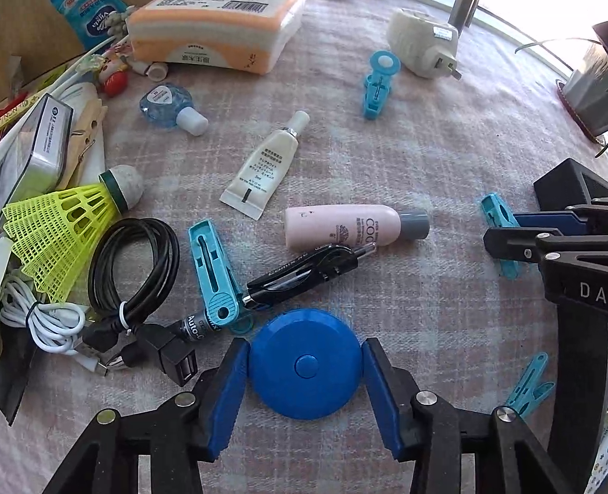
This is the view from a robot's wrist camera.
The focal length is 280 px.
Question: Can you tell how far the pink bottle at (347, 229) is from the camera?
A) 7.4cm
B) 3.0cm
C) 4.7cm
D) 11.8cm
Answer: D) 11.8cm

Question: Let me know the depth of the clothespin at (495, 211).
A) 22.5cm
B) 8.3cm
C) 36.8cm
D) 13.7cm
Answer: D) 13.7cm

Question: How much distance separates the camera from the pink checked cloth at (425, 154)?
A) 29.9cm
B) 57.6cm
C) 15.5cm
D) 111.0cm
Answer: C) 15.5cm

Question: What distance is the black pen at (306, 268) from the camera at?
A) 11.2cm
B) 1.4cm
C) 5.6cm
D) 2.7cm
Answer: A) 11.2cm

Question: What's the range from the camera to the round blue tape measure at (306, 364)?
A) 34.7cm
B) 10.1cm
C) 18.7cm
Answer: B) 10.1cm

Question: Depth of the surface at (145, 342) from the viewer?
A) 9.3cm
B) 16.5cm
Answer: A) 9.3cm

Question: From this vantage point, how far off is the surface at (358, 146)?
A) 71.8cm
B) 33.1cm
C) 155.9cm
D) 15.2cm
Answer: D) 15.2cm

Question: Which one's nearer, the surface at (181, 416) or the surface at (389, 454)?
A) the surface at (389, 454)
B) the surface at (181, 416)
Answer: B) the surface at (181, 416)

